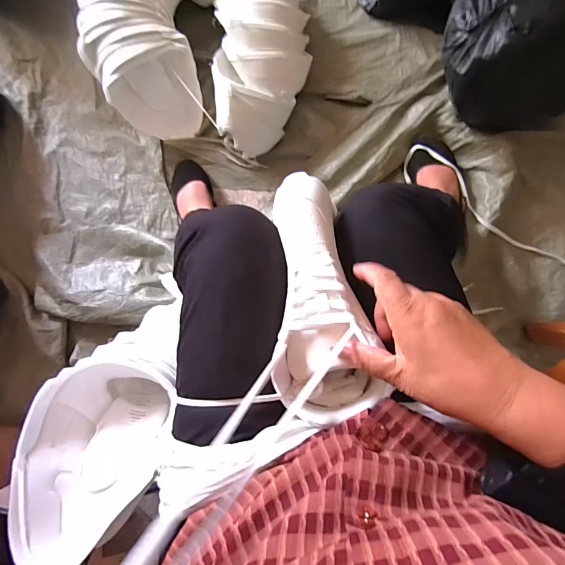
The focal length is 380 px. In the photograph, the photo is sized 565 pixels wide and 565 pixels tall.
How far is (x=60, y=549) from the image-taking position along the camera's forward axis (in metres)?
0.401

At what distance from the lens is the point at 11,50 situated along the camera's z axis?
965mm

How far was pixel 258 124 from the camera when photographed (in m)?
0.798

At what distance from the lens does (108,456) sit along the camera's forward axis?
474 mm

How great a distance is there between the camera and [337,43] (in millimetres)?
822

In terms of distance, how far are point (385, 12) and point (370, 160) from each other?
363 millimetres

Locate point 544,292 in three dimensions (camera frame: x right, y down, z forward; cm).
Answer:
(56.4, 2.0, 80.4)

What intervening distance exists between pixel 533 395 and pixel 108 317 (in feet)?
2.527

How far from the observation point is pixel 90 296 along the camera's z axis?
0.821 m

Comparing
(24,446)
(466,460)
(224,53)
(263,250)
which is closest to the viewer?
(466,460)

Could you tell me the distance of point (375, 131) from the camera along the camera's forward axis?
32.69 inches

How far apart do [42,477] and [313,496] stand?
33.1 centimetres

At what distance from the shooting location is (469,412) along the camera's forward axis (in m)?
0.267

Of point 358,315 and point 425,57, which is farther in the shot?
point 425,57

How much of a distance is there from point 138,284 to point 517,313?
813 mm

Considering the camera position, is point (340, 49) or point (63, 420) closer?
point (63, 420)

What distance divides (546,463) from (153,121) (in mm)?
922

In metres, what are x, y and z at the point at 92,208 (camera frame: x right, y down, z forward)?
(-0.441, -0.176, 0.900)

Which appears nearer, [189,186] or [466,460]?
[466,460]

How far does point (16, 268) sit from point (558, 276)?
121.4cm

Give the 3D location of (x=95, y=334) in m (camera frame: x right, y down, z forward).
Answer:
(-0.428, 0.115, 0.899)

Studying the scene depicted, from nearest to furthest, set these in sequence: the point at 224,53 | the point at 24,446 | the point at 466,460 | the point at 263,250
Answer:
the point at 466,460
the point at 263,250
the point at 24,446
the point at 224,53

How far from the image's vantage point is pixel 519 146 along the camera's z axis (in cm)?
80.8
